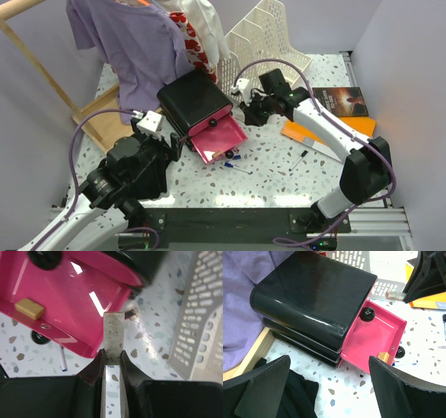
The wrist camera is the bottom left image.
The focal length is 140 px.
The camera is separated from the tan block near (29, 308) by 200 mm.
The camera is separated from the point at (141, 314) by 277 mm.
The camera is separated from the point at (181, 339) by 251 mm.
The camera is separated from the point at (215, 295) by 183 mm.
The camera is separated from the point at (193, 318) by 225 mm.
The camera is separated from the point at (162, 321) by 279 mm.
As far as I can tell, the point at (54, 294) is 208 mm from the camera.
The actual distance between the point at (9, 403) and the tan block near (29, 308) is close to 205 mm.
